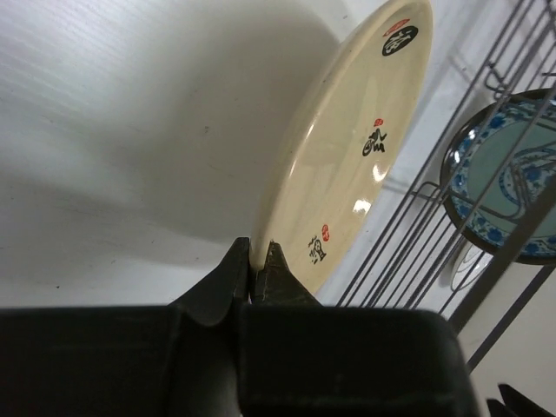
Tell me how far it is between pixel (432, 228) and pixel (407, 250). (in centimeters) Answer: 4.3 cm
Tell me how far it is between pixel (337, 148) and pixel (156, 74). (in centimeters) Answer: 9.3 cm
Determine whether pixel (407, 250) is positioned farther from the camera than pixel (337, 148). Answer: yes
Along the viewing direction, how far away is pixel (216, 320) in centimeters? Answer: 6.4 cm
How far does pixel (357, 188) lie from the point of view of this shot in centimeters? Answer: 21.1 cm
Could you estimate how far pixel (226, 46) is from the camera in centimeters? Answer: 15.4 cm
